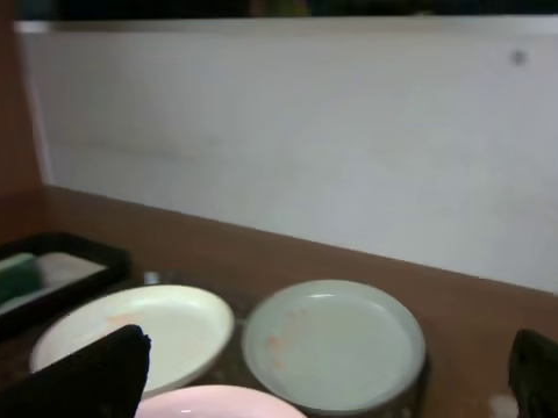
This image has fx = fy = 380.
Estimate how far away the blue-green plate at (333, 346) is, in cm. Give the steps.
Actual size ≈ 19.6 cm
Opposite edges: (242, 347), (426, 347)
Size in pixels = 426 − 242 = 184 px
Depth = focal length × actual size / size in pixels = 380 × 19.6 / 184 = 40.5 cm
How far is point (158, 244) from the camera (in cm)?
66.3
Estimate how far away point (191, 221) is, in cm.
78.5
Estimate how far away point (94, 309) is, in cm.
44.4
